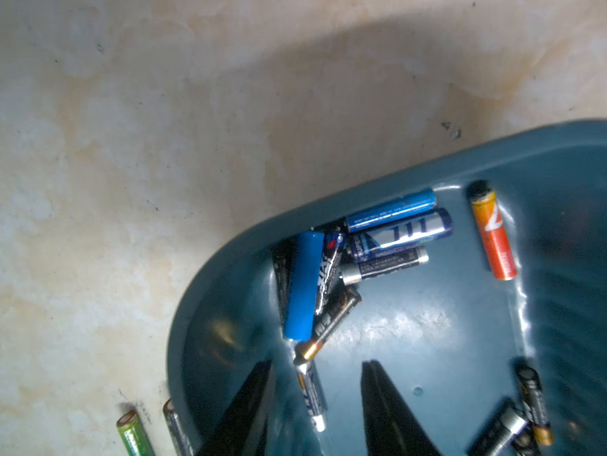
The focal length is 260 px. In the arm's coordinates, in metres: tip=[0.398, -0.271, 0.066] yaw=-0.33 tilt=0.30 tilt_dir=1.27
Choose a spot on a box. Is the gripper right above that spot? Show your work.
Box: pixel (598, 276)
Going straight down, the gripper lands at: (324, 319)
Error right in the picture ≈ 0.104 m
Error up in the picture ≈ 0.032 m
Picture right, in the arm's axes = (cos(yaw), sin(yaw)) = (cos(-0.33), sin(-0.33)) = (0.946, -0.324)
Picture up, in the arm's axes = (-sin(yaw), cos(yaw)) = (0.324, 0.946)
Move = error right × picture right + error up × picture up = 0.104 × (0.946, -0.324) + 0.032 × (0.324, 0.946) = (0.109, -0.003) m
New position = tip + move = (0.398, -0.271) + (0.109, -0.003) = (0.507, -0.274) m
Length of the move = √(0.109² + (-0.003)²) = 0.109 m
Lined up (within 0.02 m)? 0.109 ≥ 0.02, so no
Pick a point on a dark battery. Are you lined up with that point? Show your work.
Dark battery: pixel (311, 394)
Going straight down, the gripper lands at: (324, 319)
Error right in the picture ≈ -0.007 m
Error up in the picture ≈ -0.044 m
Picture right, in the arm's axes = (cos(yaw), sin(yaw)) = (cos(-0.33), sin(-0.33)) = (0.946, -0.324)
Picture up, in the arm's axes = (-sin(yaw), cos(yaw)) = (0.324, 0.946)
Move = error right × picture right + error up × picture up = -0.007 × (0.946, -0.324) + (-0.044) × (0.324, 0.946) = (-0.021, -0.039) m
New position = tip + move = (0.398, -0.271) + (-0.021, -0.039) = (0.377, -0.310) m
Length of the move = √((-0.021)² + (-0.039)²) = 0.044 m
Lined up (within 0.02 m)? 0.044 ≥ 0.02, so no
